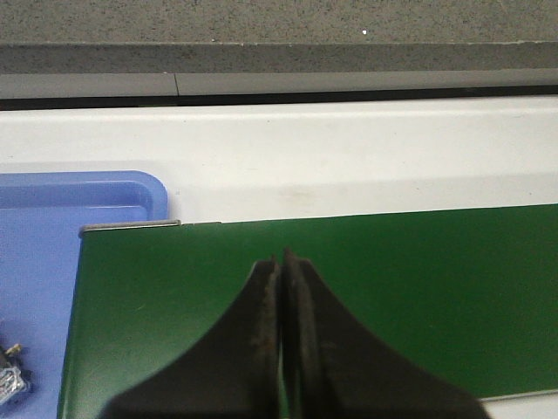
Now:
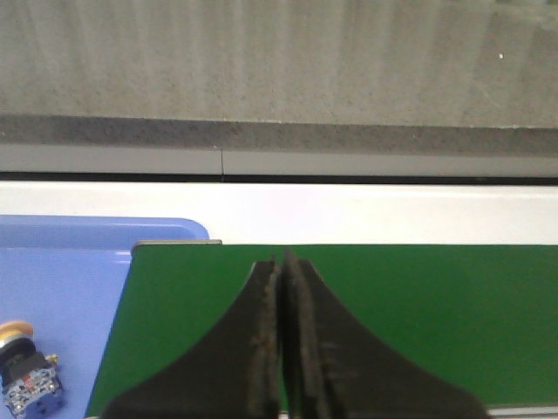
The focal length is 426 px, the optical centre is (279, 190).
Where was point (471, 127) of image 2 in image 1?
[469, 43]
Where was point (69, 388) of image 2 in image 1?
[37, 373]
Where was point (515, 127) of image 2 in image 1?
[520, 42]
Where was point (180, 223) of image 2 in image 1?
[134, 178]
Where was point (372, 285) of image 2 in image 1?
[340, 270]
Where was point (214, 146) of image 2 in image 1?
[164, 71]
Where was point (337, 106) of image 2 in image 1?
[313, 15]
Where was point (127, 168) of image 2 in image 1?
[65, 94]
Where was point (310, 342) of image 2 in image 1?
on the gripper
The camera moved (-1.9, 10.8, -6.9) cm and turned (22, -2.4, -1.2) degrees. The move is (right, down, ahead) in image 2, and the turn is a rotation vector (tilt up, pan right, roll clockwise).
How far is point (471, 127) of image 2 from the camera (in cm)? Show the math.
Match in image 1: (469, 43)
Lens distortion: small
Without the rotation = (469, 43) rotated by (-22, 2.4, 1.2) degrees = (482, 215)
Parallax in y = 215 − 127 = 88 px
Pixels from centre = 215 − 190 = 25 px
Depth = (focal length × move down − pixels from centre × move ahead) ÷ parallax = (426 × 10.8 − 25 × (-6.9)) ÷ 88 = (4600.8 − (-172.5)) ÷ 88 = 4773.3 ÷ 88 = 54.2 cm
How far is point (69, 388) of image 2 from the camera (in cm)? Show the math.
Match in image 1: (37, 373)
Lens distortion: small
Without the rotation = (37, 373) rotated by (-22, 2.4, 1.2) degrees = (-13, 602)
Parallax in y = 602 − 388 = 214 px
Pixels from centre = 602 − 190 = 412 px
Depth = (focal length × move down − pixels from centre × move ahead) ÷ parallax = (426 × 10.8 − 412 × (-6.9)) ÷ 214 = (4600.8 − (-2842.8)) ÷ 214 = 7443.6 ÷ 214 = 34.8 cm
